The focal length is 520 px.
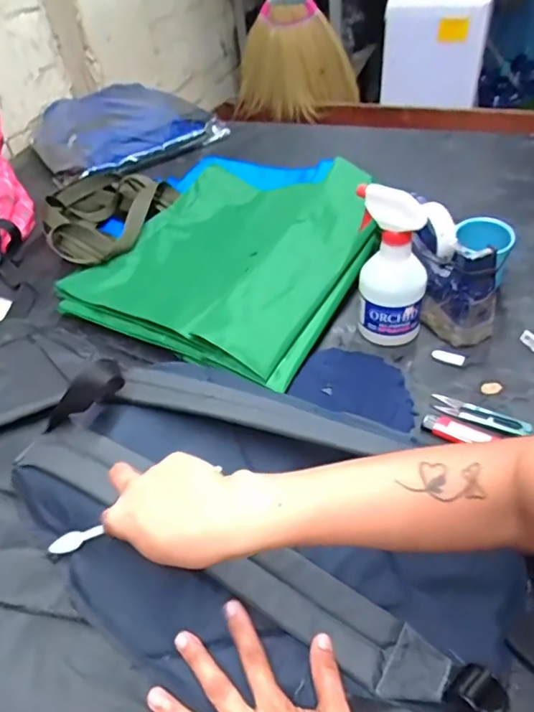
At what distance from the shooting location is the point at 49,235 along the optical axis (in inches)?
31.99

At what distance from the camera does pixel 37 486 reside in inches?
18.27

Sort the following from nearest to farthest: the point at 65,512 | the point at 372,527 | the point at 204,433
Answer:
the point at 372,527 < the point at 65,512 < the point at 204,433

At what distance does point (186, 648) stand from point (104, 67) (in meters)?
1.391

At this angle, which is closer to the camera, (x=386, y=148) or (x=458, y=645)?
(x=458, y=645)

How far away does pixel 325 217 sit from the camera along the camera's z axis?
0.741 m

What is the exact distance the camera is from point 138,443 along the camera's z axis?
0.523 metres

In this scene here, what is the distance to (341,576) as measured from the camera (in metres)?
0.427

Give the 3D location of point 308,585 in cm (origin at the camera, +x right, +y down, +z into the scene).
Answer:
(3.3, 18.5, 42.2)

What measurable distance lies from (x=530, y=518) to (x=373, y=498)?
9.7 cm

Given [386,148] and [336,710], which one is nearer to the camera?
[336,710]

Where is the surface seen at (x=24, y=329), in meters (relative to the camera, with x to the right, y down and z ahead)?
(-0.311, -0.034, 0.671)

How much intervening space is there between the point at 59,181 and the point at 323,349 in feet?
2.408

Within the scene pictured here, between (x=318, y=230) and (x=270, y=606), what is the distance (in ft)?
1.632

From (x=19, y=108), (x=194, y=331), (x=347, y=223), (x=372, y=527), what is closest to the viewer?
(x=372, y=527)

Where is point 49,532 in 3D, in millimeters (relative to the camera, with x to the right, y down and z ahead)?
(-188, 152, 452)

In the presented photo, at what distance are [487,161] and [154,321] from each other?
73.2 cm

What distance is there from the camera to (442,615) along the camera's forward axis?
0.416 m

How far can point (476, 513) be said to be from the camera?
33.5 centimetres

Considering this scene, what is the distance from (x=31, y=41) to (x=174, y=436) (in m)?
1.189

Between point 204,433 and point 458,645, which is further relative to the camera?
point 204,433

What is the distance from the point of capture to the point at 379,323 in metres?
0.637

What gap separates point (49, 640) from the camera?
15.48 inches
